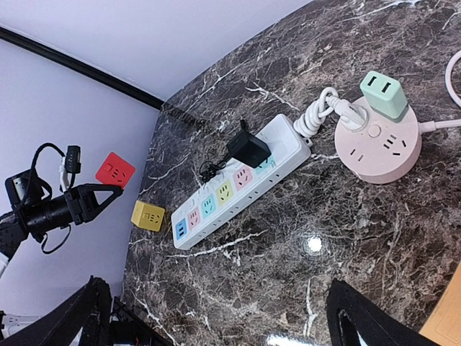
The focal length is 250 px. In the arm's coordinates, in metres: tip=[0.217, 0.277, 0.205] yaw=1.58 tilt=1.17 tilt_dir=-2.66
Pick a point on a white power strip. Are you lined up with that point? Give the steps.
White power strip: at (239, 184)
Going straight down, the gripper lands at: (364, 285)
Offset right in the image ≈ -0.146 m
Offset up in the image ≈ 0.165 m
Image right, in the arm's axes = (cos(yaw), sin(yaw)) = (cos(1.58), sin(1.58)) = (-0.009, 1.000)
Image up, in the arm's axes = (-sin(yaw), cos(yaw)) = (-1.000, -0.009)
Move = offset right * image right + offset up * image up = -0.146 * (-0.009, 1.000) + 0.165 * (-1.000, -0.009) = (-0.164, -0.147) m
Goal = tip + move = (0.217, 0.277) + (-0.164, -0.147) = (0.053, 0.130) m
Length of the move = sqrt((-0.164)^2 + (-0.147)^2) = 0.220 m
Lined up (within 0.02 m)? 0.220 >= 0.02, so no
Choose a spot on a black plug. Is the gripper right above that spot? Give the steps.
Black plug: at (245, 147)
Going straight down, the gripper lands at: (364, 285)
Offset right in the image ≈ -0.092 m
Offset up in the image ≈ 0.183 m
Image right, in the arm's axes = (cos(yaw), sin(yaw)) = (cos(1.58), sin(1.58)) = (-0.009, 1.000)
Image up, in the arm's axes = (-sin(yaw), cos(yaw)) = (-1.000, -0.009)
Move = offset right * image right + offset up * image up = -0.092 * (-0.009, 1.000) + 0.183 * (-1.000, -0.009) = (-0.182, -0.094) m
Goal = tip + move = (0.217, 0.277) + (-0.182, -0.094) = (0.035, 0.183) m
Length of the move = sqrt((-0.182)^2 + (-0.094)^2) = 0.205 m
Lined up (within 0.02 m)? 0.205 >= 0.02, so no
